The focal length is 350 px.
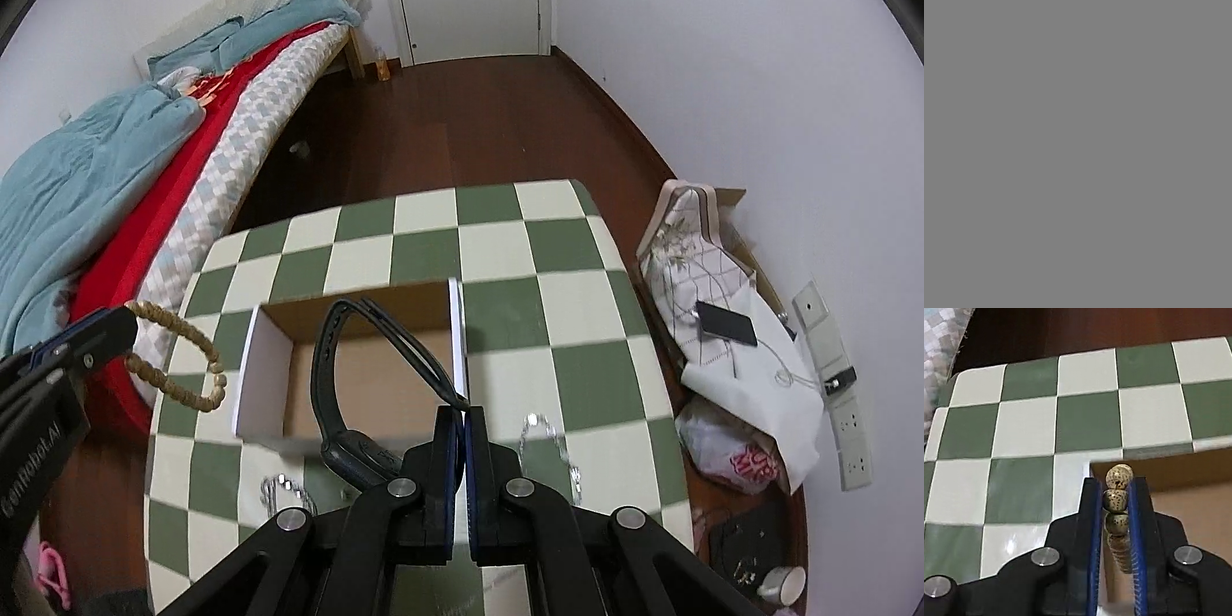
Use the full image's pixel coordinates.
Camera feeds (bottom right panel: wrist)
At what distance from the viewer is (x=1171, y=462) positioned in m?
0.295

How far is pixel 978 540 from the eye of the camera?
1.165ft

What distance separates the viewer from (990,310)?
1.225 metres

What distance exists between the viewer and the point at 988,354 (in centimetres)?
110.7

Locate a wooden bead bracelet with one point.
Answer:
(1117, 497)

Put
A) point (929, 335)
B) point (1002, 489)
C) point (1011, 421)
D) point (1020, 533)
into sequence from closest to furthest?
point (1020, 533)
point (1002, 489)
point (1011, 421)
point (929, 335)

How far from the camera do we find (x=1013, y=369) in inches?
17.89

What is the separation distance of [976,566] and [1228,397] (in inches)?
13.09

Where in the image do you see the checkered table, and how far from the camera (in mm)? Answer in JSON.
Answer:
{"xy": [1167, 384], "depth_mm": 398}

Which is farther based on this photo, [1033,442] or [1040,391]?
[1040,391]

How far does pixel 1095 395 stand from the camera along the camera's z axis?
41.1 cm

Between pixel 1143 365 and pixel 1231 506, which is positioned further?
pixel 1143 365

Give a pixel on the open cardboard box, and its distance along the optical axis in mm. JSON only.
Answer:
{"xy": [1225, 528], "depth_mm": 312}

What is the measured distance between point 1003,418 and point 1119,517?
0.317 m

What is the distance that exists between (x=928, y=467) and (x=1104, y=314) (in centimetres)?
89.8

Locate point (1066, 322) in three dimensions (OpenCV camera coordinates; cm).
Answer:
(-4.3, -46.3, 111.6)

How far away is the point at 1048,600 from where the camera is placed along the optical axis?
0.074m

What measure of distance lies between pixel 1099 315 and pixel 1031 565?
115.1 cm

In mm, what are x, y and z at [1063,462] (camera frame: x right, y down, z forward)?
(-16, 1, 379)

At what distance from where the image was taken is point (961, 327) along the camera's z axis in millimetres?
580
